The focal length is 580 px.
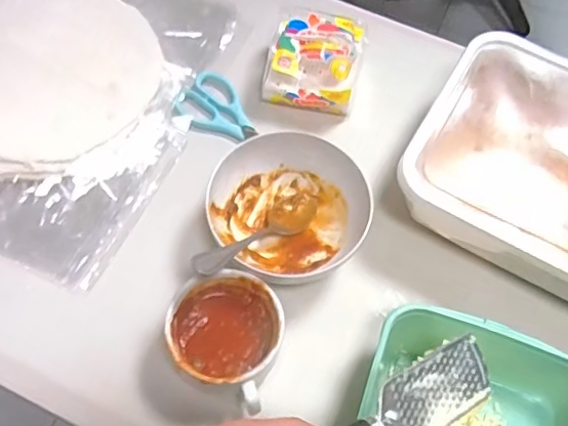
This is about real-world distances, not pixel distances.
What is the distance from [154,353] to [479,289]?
0.34m

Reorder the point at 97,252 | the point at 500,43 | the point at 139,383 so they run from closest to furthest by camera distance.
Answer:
the point at 139,383, the point at 97,252, the point at 500,43

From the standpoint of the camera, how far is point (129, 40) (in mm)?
708

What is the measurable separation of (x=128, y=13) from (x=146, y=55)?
2.97 inches

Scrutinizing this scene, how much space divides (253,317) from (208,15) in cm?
42.6

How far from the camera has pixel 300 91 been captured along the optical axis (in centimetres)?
66.7

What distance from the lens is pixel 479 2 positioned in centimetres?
199.1

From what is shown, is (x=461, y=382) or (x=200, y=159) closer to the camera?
(x=461, y=382)

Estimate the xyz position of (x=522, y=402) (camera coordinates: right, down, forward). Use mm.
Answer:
(225, 180, 548)

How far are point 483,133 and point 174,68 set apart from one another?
14.45 inches

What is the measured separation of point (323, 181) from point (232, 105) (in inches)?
6.12

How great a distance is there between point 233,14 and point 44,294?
42.9cm

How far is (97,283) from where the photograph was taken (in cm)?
58.4

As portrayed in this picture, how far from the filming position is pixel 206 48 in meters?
0.74

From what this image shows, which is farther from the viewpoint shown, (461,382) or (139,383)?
(139,383)

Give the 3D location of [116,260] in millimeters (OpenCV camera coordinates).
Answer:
(-173, 49, 598)

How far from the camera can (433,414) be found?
436 mm

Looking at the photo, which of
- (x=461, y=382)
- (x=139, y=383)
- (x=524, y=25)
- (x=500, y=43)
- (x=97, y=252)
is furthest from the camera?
(x=524, y=25)

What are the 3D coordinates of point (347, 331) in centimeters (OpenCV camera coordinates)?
(6.3, 11.8, 58.0)

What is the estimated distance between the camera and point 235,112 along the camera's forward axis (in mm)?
690

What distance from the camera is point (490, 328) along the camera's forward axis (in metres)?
0.53

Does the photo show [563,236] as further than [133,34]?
No

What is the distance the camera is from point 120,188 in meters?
0.63
